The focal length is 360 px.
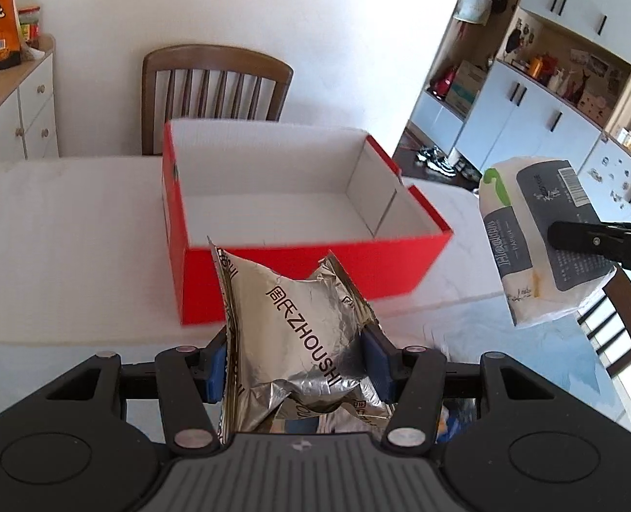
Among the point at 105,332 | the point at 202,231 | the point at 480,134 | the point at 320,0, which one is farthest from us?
the point at 480,134

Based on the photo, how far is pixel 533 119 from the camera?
1.919 m

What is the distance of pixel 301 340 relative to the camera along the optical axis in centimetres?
12.8

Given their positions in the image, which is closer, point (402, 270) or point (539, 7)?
point (402, 270)

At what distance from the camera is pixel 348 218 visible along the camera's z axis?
1.711 ft

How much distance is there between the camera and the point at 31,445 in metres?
0.045

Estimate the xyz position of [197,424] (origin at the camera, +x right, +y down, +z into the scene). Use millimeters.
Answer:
(-23, 34, 64)

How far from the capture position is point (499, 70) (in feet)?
6.851

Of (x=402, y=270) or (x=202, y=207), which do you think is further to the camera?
(x=202, y=207)

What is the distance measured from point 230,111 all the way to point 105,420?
1162 mm

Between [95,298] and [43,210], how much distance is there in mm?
165

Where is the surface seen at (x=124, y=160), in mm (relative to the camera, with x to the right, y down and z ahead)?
(-282, -141, 474)

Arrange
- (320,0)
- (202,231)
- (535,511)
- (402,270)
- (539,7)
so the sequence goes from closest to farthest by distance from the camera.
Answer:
(535,511) < (402,270) < (202,231) < (320,0) < (539,7)

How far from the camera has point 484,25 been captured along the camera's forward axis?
2318 millimetres

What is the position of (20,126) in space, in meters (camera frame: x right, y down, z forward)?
(-0.676, -0.294, 0.587)

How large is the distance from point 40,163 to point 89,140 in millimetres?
708

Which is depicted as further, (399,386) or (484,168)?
(484,168)

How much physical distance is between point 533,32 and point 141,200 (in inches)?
112.79

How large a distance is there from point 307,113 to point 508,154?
5.426ft

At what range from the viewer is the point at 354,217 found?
1.734 feet

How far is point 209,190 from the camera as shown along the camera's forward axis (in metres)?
0.465

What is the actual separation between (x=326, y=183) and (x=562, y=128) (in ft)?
6.640

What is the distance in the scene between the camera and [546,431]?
2.17 inches
